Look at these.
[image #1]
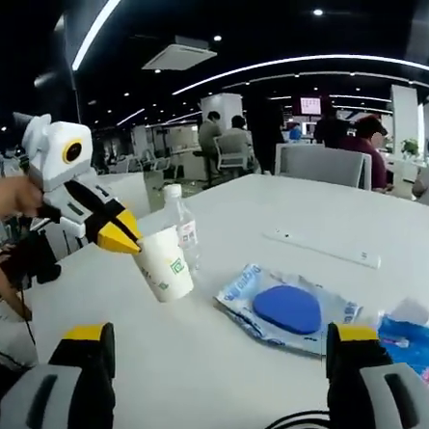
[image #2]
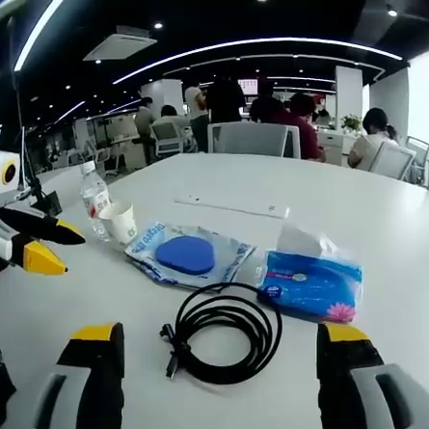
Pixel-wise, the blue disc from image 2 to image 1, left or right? right
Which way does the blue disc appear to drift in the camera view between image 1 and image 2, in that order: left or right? left
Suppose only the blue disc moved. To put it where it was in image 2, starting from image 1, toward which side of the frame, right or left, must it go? left
